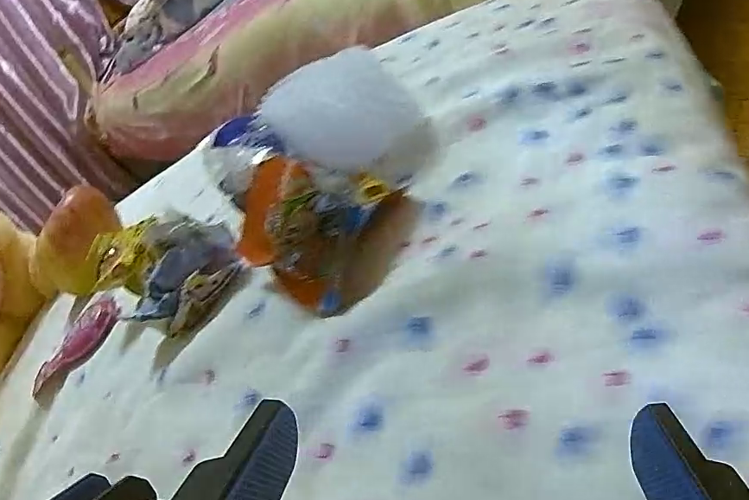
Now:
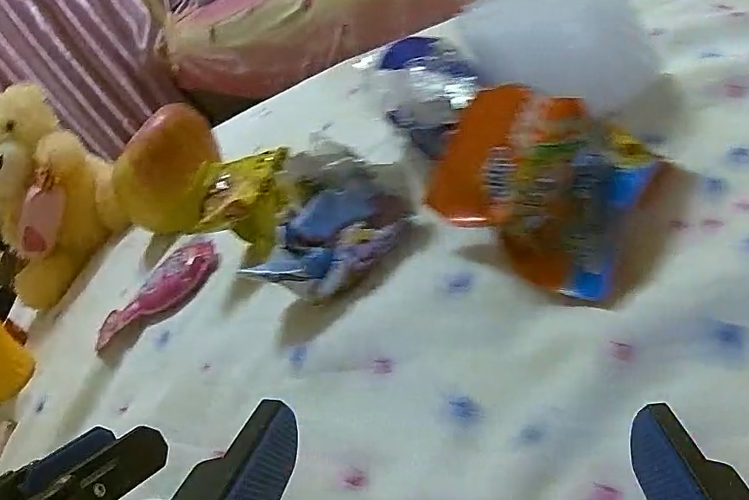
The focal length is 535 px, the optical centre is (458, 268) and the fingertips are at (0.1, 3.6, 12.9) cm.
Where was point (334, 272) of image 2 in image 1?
[181, 310]
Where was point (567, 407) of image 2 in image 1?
[307, 390]
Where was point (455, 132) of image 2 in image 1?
[251, 195]
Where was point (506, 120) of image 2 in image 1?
[276, 183]
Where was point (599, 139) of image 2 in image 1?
[345, 187]
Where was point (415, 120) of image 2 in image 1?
[234, 187]
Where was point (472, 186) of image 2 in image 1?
[262, 235]
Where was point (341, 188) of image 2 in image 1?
[183, 246]
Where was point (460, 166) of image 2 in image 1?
[255, 221]
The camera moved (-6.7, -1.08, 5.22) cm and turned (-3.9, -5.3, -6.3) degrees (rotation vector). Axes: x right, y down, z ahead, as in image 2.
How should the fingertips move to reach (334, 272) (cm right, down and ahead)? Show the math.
Same point in image 1: (181, 310)
Lens distortion: too large to triangulate
Estimated depth: about 19.4 cm
Right of the camera = (x - centre x) * depth / focal length = (334 - 458) * 19.4 / 535 = -4.5 cm
Down from the camera = (y - centre y) * depth / focal length = (272 - 268) * 19.4 / 535 = 0.1 cm
From the fingertips = (right, down, depth) - fingertips = (-4.5, 0.1, 19.4) - (0.1, 3.6, 12.9) = (-4.6, -3.5, 6.5) cm
Is that point where the fingertips would close? no
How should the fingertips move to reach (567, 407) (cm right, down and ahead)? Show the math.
Same point in image 1: (307, 390)
Lens distortion: small
Corrected for the turn = (307, 390) rotated by (3.9, 5.3, 6.3) degrees = (351, 336)
Shift in x = 351 - 567 = -216 px
Pixels from centre = 351 - 458 = -107 px
Depth = (focal length * move right - pixels from centre * move ahead) / shift = (535 * (-6.7) - (-107) * 5.22) / (-216) = (-3584.5 - (-558.54)) / (-216) = -3025.96 / (-216) = 14.0 cm
Right of the camera: about 2.9 cm
Down from the camera: about 3.8 cm
From the fingertips = (right, down, depth) - fingertips = (2.9, 3.8, 14.0) - (0.1, 3.6, 12.9) = (2.8, 0.2, 1.1) cm
Is that point where the fingertips would close? maybe
